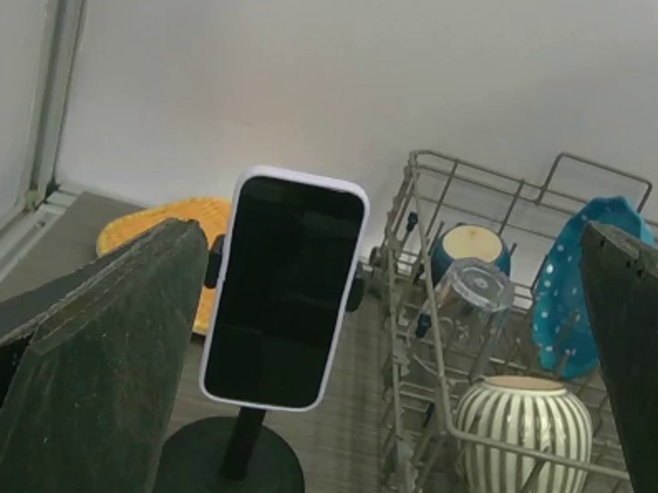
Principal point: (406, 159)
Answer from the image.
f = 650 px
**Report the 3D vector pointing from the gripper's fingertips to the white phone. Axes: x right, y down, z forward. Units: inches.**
[-2.2, 0.8, 8.2]

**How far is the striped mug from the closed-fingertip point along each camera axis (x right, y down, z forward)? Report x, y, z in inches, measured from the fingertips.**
[2.9, 6.0, 11.7]

